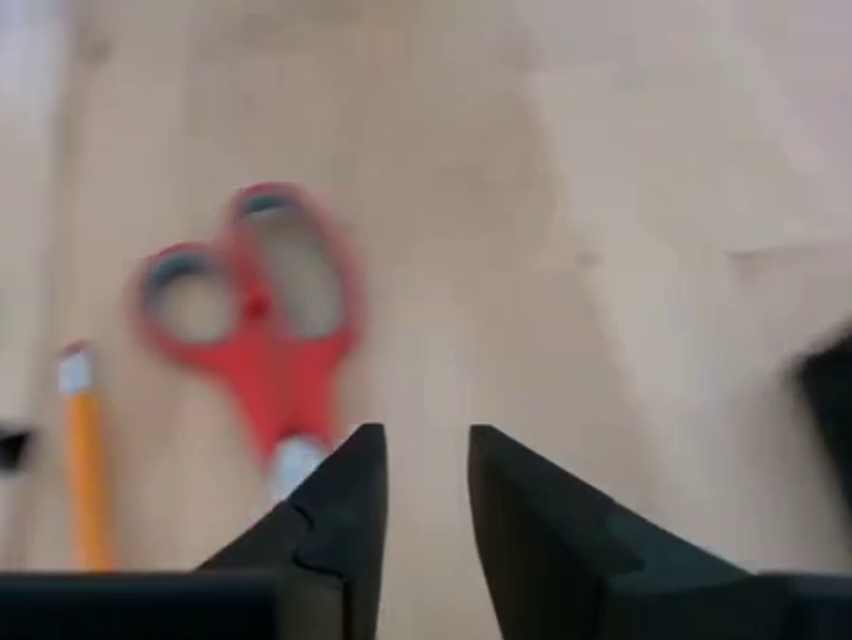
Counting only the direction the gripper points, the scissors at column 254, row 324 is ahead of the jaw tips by 9.4 centimetres.
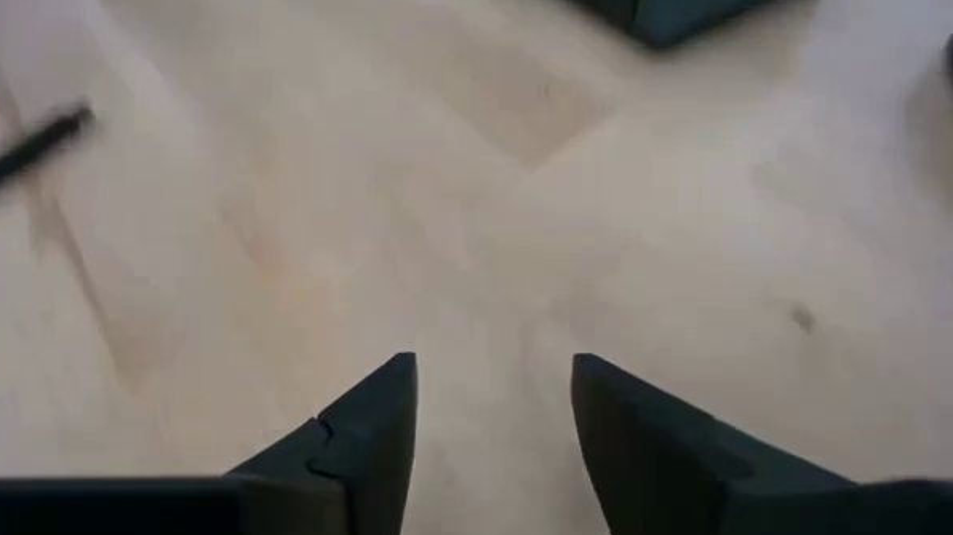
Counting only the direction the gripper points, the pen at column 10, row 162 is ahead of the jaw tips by 12.0 centimetres.
